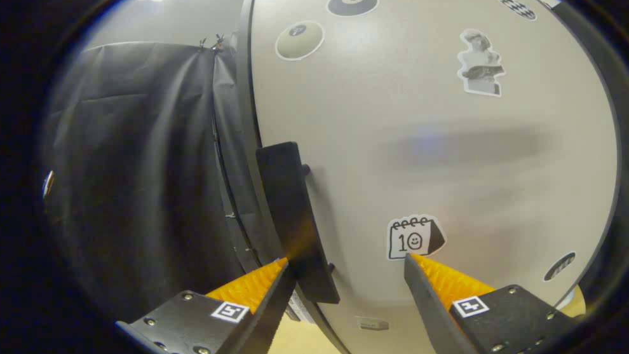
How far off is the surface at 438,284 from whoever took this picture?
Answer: Looks like 8.2 centimetres.
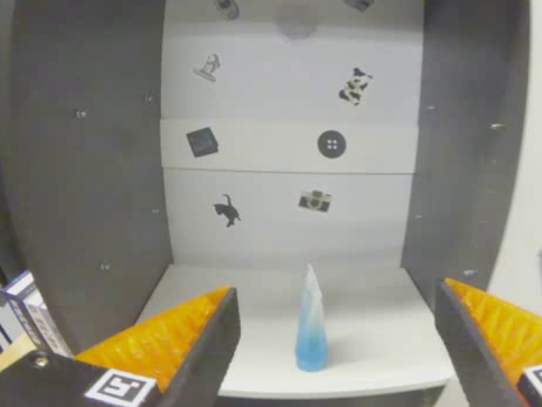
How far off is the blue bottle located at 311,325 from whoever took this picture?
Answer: Looks like 33.6 centimetres.
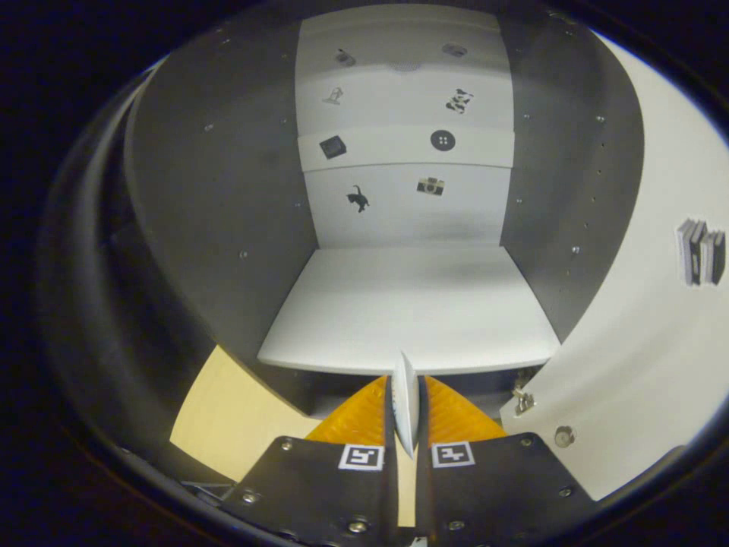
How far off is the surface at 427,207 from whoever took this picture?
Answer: Looks like 39.4 centimetres.
